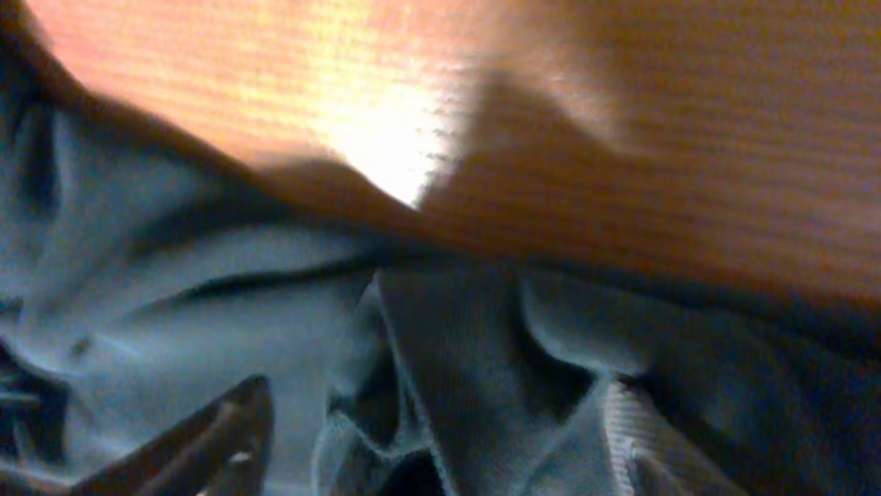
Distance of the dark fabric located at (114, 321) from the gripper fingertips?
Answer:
106 mm
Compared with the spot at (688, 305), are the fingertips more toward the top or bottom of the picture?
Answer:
bottom
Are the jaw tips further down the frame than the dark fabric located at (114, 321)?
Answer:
yes
